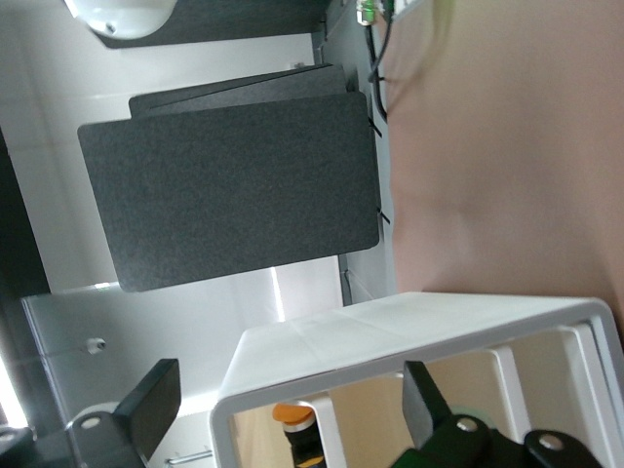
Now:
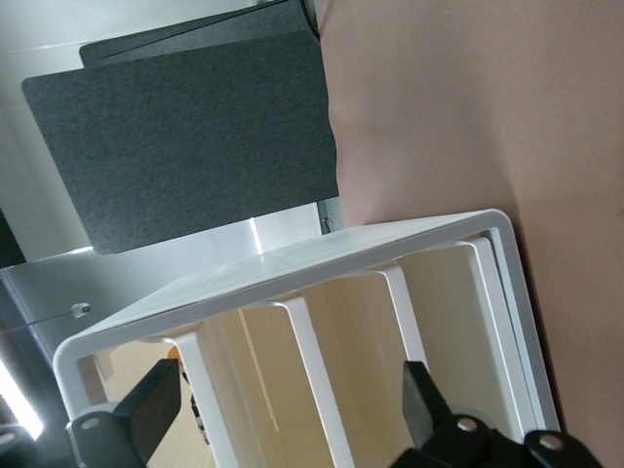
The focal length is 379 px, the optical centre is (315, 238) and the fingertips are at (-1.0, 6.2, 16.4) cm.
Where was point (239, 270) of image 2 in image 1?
[327, 332]
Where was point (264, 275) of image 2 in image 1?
[386, 346]
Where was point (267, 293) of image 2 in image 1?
[397, 365]
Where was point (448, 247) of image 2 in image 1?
[551, 330]
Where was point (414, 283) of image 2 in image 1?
[520, 362]
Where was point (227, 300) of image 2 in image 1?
[364, 369]
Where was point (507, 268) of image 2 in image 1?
[610, 354]
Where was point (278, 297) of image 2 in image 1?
[403, 369]
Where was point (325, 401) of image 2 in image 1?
out of view
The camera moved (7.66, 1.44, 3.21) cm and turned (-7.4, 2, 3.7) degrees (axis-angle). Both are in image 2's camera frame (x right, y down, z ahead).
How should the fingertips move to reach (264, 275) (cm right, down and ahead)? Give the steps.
Match in image 1: (386, 346)
Lens distortion: small
Without the rotation = (386, 346) rotated by (7.4, -2, -3.7) degrees = (376, 290)
Shift in x = 376 - 264 = 112 px
Pixels from centre = 376 - 315 = 61 px
Depth = (focal length * move right - pixels from centre * move ahead) / shift = (379 * 7.66 - 61 * 3.21) / 112 = (2903.14 - 195.81) / 112 = 2707.33 / 112 = 24.2 cm
Right of the camera = (x - centre x) * depth / focal length = (264 - 315) * 24.2 / 379 = -3.3 cm
Down from the camera = (y - centre y) * depth / focal length = (275 - 238) * 24.2 / 379 = 2.4 cm
Offset = (right, down, depth) - fingertips = (-3.3, 2.4, 24.2) - (-1.0, 6.2, 16.4) = (-2.3, -3.8, 7.8) cm
If I closed now, would that point be between the fingertips? no
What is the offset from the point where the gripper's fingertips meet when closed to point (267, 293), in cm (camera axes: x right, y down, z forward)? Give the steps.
Match in image 1: (397, 365)
Lens distortion: small
Without the rotation = (397, 365) rotated by (7.4, -2, -3.7) degrees = (387, 307)
Shift in x = 387 - 267 = 120 px
Pixels from centre = 387 - 315 = 72 px
Depth = (focal length * move right - pixels from centre * move ahead) / shift = (379 * 7.66 - 72 * 3.21) / 120 = (2903.14 - 231.12) / 120 = 2672.02 / 120 = 22.3 cm
Right of the camera = (x - centre x) * depth / focal length = (267 - 315) * 22.3 / 379 = -2.8 cm
Down from the camera = (y - centre y) * depth / focal length = (293 - 238) * 22.3 / 379 = 3.2 cm
Offset = (right, down, depth) - fingertips = (-2.8, 3.2, 22.3) - (-1.0, 6.2, 16.4) = (-1.8, -3.0, 5.9) cm
If I closed now, would that point be between the fingertips? no
